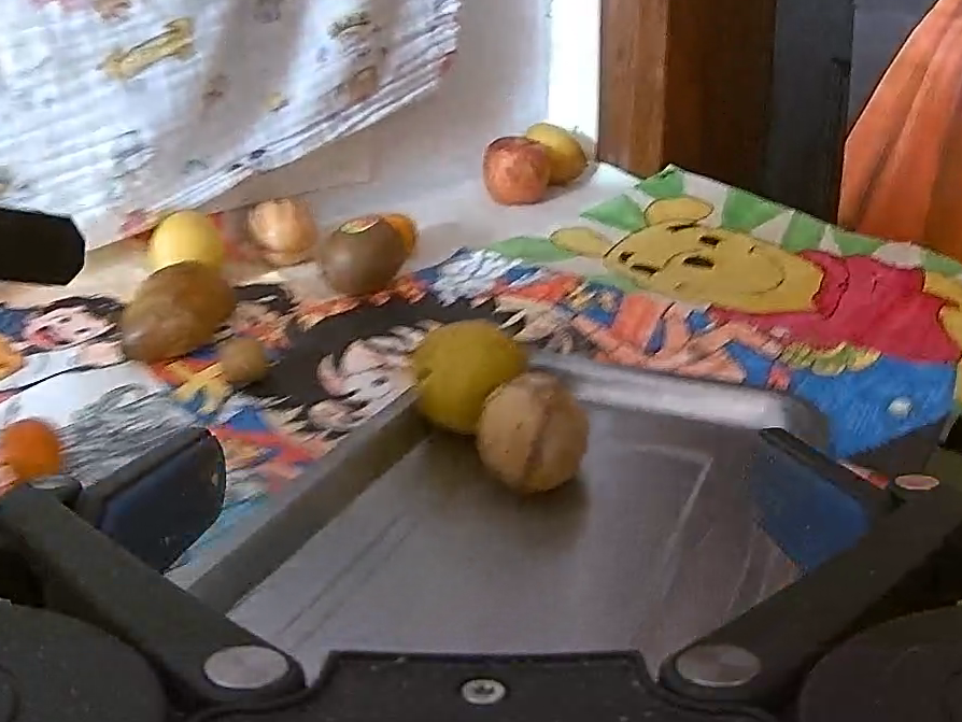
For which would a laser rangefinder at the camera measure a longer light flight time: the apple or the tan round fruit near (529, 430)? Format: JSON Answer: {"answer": "the apple"}
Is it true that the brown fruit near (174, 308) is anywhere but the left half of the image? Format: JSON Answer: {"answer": "no"}
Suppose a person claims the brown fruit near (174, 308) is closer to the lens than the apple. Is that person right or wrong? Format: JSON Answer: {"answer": "right"}
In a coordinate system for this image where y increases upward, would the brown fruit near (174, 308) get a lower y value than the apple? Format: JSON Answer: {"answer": "yes"}
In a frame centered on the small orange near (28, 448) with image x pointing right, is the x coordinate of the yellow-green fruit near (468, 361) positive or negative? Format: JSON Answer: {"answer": "positive"}
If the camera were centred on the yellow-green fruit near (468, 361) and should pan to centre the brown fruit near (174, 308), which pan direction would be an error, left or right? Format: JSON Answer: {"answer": "right"}
